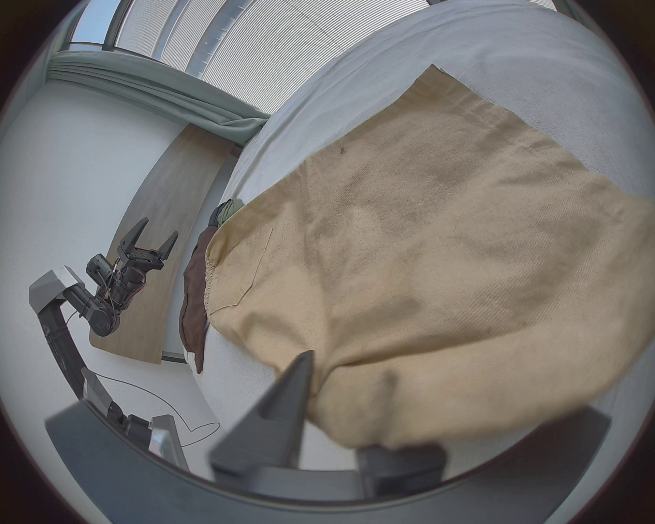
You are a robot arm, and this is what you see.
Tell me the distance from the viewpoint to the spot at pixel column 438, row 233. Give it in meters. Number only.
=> 0.087
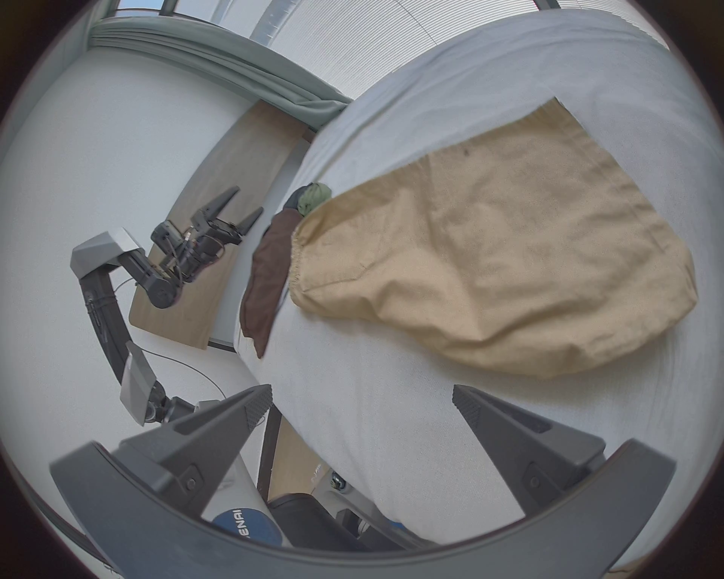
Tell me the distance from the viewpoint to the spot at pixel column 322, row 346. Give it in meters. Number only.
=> 0.284
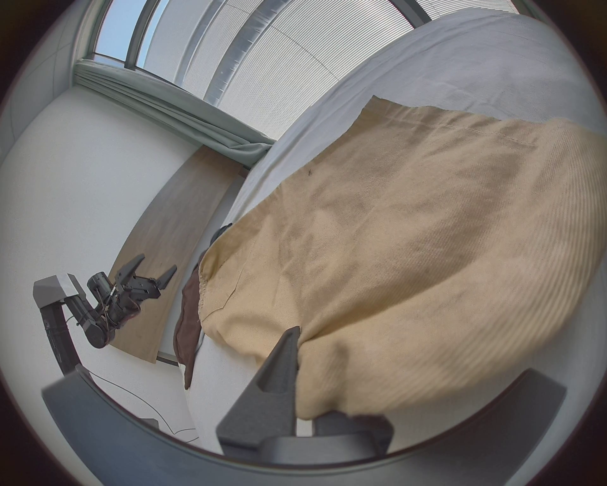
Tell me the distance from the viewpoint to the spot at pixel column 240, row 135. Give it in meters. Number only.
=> 1.022
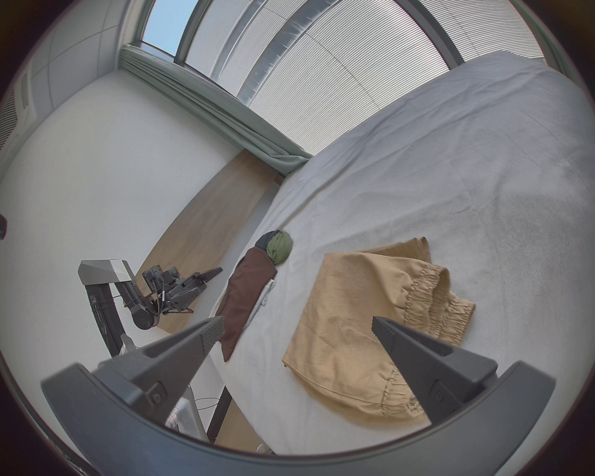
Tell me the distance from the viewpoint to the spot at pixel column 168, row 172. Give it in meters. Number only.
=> 0.909
